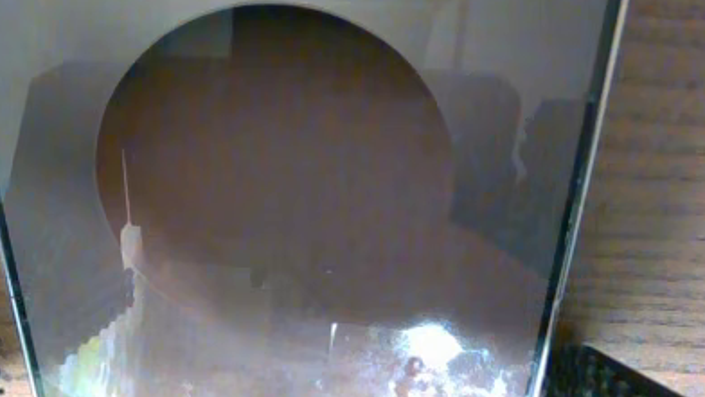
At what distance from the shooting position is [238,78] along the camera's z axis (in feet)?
0.25

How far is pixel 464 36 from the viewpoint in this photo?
0.07m

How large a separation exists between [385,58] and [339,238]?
0.089 ft

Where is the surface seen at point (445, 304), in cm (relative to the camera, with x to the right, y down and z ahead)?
(1.4, 1.6, 9.4)

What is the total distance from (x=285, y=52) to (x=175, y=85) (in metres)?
0.01

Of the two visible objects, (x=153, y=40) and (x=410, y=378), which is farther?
(x=410, y=378)

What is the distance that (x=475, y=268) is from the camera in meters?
0.09

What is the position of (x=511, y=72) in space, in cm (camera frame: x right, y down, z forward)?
(2.0, -1.6, 7.8)

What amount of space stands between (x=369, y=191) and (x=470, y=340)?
0.103 ft

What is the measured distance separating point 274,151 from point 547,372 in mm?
59

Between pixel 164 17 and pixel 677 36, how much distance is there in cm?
6.6

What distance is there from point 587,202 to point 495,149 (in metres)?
0.02

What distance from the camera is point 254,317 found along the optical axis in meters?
0.09

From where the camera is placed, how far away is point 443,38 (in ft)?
0.25

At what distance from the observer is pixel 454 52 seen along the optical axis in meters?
0.08

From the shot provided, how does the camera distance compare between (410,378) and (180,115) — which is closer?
(180,115)

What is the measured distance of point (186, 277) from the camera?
88 mm

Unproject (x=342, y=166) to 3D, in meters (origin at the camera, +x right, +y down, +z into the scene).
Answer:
(-0.002, -0.005, 0.082)

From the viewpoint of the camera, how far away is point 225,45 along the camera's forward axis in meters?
0.07

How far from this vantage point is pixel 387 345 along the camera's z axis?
0.10 meters
